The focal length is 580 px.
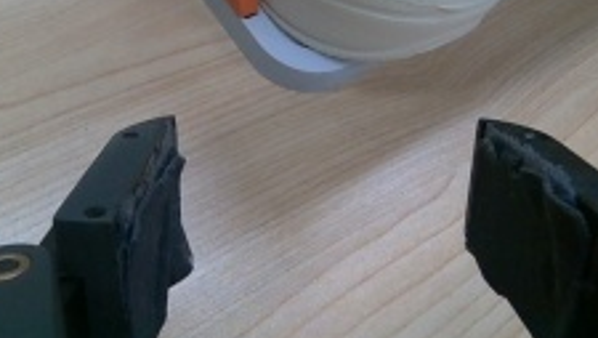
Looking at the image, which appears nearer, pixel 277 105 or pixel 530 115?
pixel 277 105

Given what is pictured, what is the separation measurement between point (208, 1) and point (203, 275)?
96 mm

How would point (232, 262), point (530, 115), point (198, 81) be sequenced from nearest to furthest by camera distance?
point (232, 262)
point (198, 81)
point (530, 115)

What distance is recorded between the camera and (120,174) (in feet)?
0.270

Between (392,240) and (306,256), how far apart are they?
0.029m

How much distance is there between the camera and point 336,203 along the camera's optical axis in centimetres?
18.3

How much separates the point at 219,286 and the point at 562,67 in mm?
162

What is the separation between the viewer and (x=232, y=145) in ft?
0.597

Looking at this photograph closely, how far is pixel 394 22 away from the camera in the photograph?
0.168 m

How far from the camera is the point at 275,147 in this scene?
0.186 m

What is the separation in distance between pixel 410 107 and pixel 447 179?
2.9 cm

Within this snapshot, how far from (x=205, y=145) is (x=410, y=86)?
0.079 m

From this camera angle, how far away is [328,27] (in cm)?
17.7

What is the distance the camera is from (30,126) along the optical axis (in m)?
0.167

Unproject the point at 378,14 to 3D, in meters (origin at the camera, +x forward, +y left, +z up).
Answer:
(0.167, -0.023, 0.044)

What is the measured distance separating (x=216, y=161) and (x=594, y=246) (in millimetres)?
122

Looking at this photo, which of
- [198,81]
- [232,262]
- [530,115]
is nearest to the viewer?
[232,262]

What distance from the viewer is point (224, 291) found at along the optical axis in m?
0.163

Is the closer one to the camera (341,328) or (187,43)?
(341,328)

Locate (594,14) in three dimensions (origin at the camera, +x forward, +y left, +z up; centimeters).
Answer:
(25.1, -12.6, 6.6)

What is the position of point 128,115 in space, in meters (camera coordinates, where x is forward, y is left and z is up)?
(0.177, 0.053, 0.017)

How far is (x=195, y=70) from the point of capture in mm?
189
